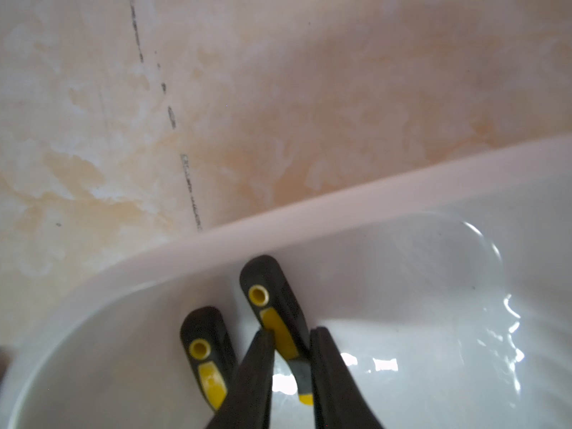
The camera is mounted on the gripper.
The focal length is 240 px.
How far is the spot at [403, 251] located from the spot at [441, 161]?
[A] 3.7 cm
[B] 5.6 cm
[A] 3.7 cm
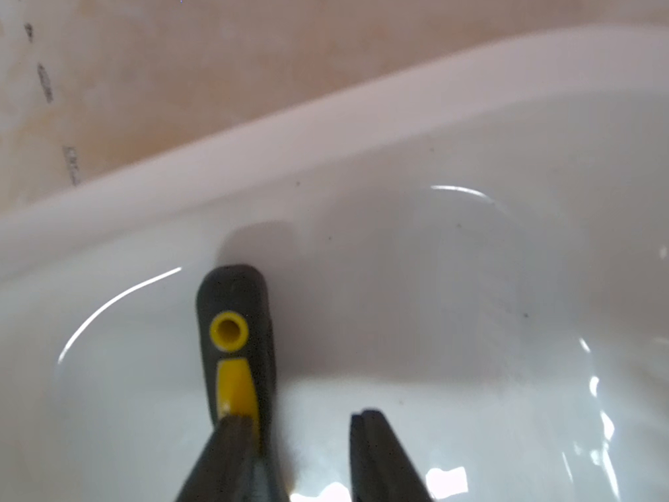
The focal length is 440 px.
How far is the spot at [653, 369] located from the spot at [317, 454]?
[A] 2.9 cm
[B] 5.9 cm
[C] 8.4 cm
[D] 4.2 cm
[C] 8.4 cm
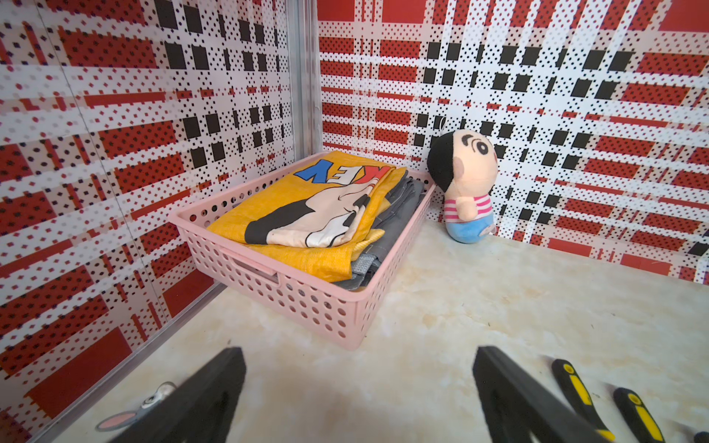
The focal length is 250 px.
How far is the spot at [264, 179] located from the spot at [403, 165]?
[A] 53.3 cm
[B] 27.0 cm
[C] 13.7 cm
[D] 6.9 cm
[B] 27.0 cm
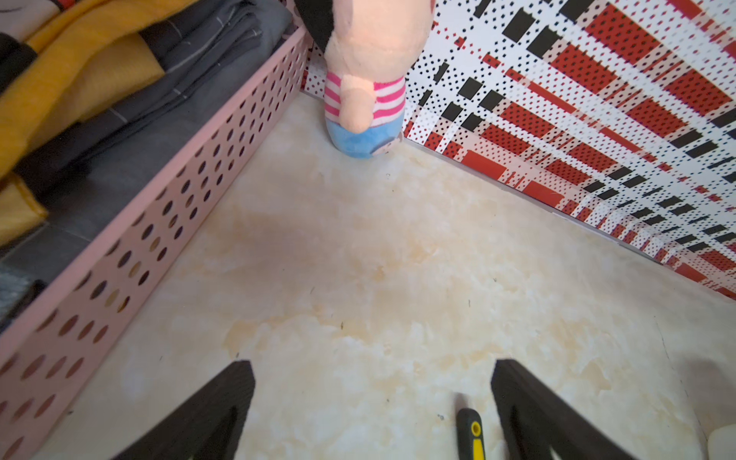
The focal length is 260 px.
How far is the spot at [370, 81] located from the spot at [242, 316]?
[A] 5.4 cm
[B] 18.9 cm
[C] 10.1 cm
[B] 18.9 cm
